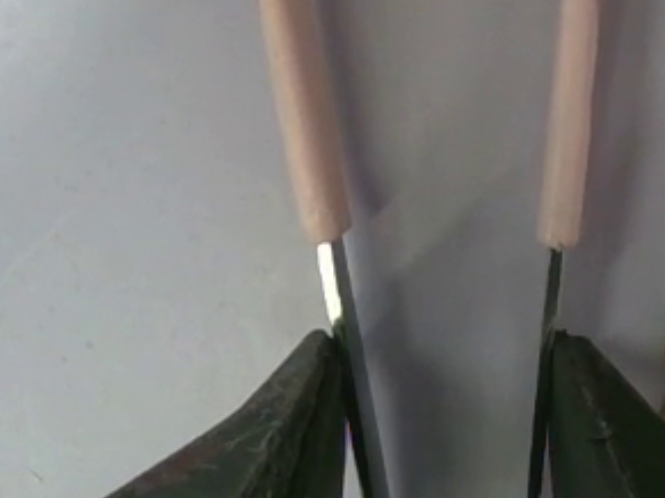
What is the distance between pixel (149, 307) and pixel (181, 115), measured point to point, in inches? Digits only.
1.2

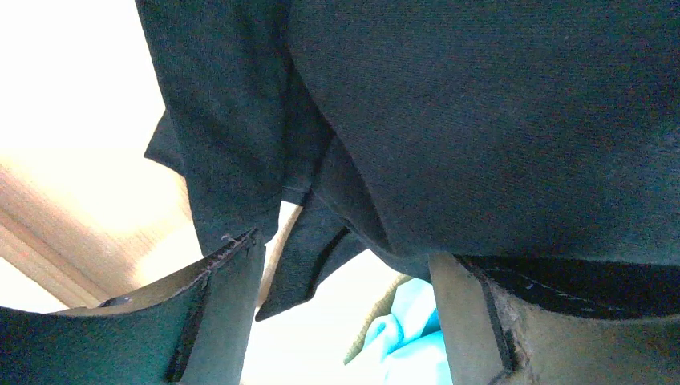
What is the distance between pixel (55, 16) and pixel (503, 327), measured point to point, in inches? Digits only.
7.4

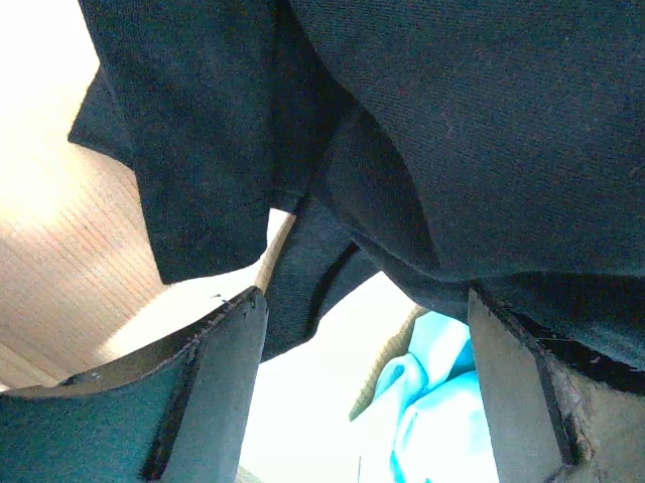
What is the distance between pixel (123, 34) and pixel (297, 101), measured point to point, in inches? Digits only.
2.7

